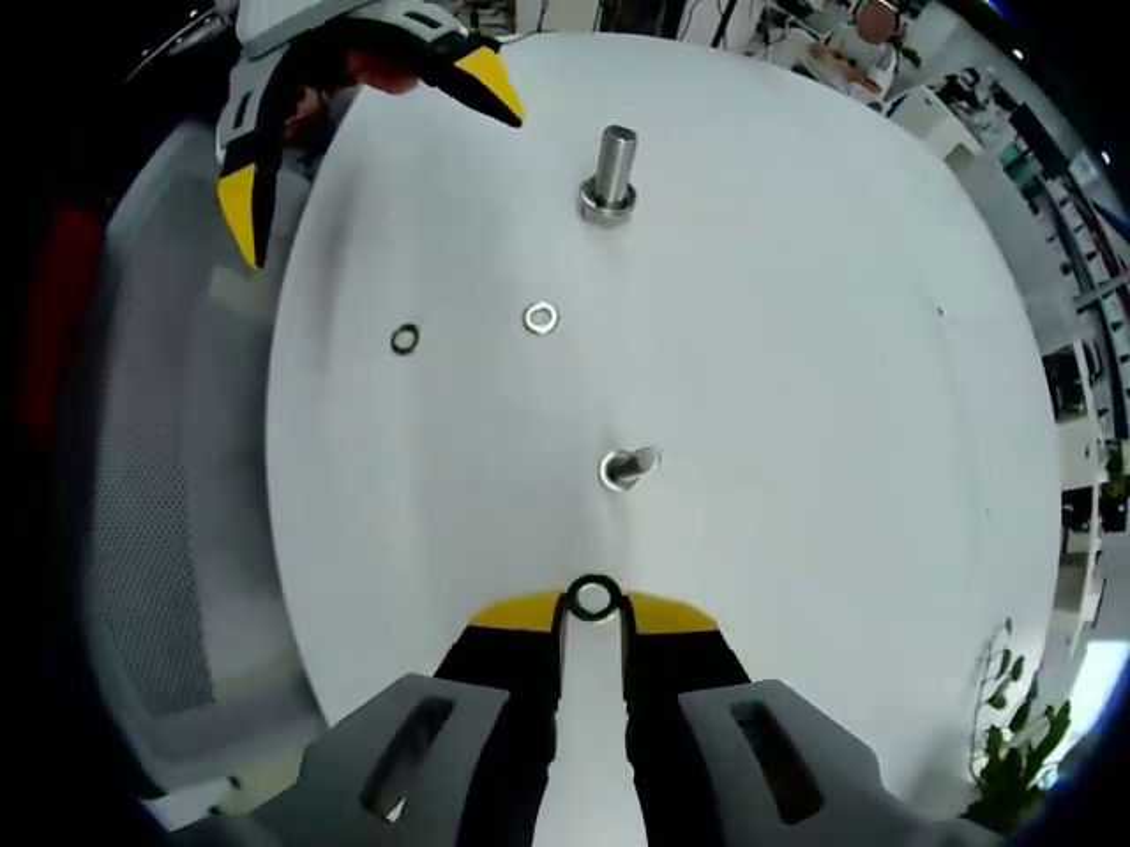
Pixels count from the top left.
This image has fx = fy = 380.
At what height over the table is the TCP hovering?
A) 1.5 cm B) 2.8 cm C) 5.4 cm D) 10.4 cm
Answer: C
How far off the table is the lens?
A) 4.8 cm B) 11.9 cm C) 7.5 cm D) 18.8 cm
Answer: D
